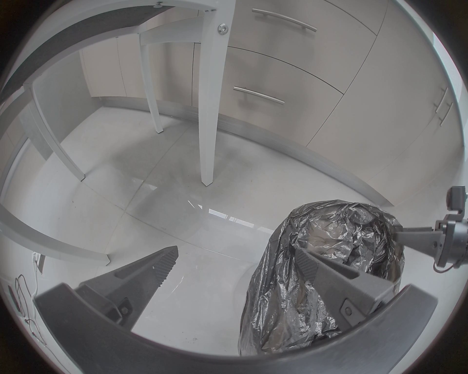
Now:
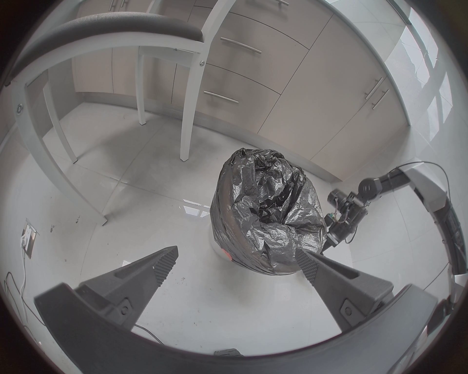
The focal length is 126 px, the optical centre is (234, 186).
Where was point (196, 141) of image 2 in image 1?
[224, 155]
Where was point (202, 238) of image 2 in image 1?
[223, 299]
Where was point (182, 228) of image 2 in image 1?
[198, 285]
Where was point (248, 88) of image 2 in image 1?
[298, 83]
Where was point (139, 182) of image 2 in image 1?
[147, 216]
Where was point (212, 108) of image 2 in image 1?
[246, 111]
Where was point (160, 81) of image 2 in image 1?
[175, 78]
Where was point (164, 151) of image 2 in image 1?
[182, 170]
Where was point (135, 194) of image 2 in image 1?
[141, 232]
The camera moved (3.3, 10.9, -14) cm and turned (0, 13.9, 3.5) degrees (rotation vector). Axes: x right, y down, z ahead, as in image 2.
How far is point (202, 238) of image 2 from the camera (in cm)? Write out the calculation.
Same point in image 1: (223, 299)
Lens distortion: too large to triangulate
Depth ~ 36.3 cm
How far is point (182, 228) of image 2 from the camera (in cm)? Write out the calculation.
Same point in image 1: (198, 285)
Lens distortion: too large to triangulate
Depth ~ 35.6 cm
